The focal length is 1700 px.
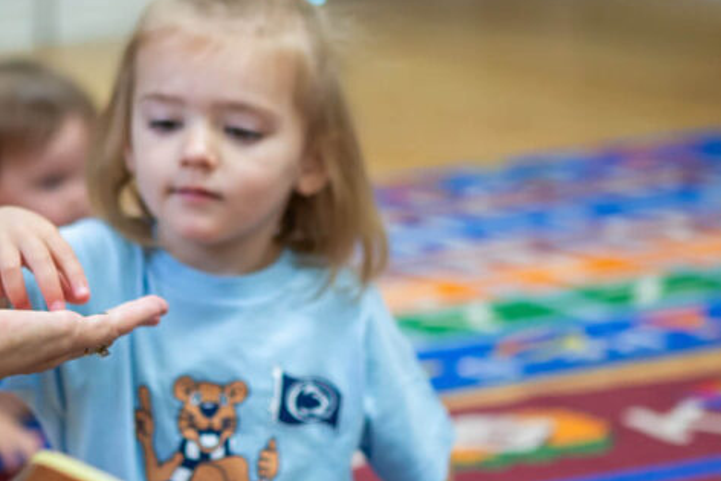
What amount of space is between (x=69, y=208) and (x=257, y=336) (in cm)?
75

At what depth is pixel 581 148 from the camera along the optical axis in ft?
13.7

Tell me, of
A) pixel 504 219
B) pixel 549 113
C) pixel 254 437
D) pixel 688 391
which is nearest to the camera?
pixel 254 437

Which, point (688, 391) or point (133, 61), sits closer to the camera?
point (133, 61)

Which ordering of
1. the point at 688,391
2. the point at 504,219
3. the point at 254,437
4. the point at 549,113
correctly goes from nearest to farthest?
the point at 254,437 < the point at 688,391 < the point at 504,219 < the point at 549,113

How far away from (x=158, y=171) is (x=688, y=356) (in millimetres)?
1317

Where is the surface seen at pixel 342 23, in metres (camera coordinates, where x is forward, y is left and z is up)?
(1.69, 0.02, 0.22)

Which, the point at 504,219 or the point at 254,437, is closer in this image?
the point at 254,437

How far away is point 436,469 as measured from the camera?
5.18 ft

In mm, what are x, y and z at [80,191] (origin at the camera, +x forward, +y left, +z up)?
(2218, 370, 65)

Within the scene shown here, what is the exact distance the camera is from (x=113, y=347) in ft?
4.73

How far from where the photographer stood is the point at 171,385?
147 centimetres

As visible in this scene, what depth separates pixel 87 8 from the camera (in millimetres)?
6696

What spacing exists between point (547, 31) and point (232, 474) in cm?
494

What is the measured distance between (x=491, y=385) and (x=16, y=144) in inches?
31.1

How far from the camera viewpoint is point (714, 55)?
5.54 metres

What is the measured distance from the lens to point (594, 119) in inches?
179

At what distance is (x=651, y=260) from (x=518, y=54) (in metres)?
2.64

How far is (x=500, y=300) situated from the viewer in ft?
9.72

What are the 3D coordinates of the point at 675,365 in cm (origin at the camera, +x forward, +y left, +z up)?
(257, -46, -19)

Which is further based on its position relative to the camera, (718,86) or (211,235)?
(718,86)

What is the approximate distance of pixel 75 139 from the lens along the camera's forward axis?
2.24 metres

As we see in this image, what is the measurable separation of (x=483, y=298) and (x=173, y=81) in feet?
5.02
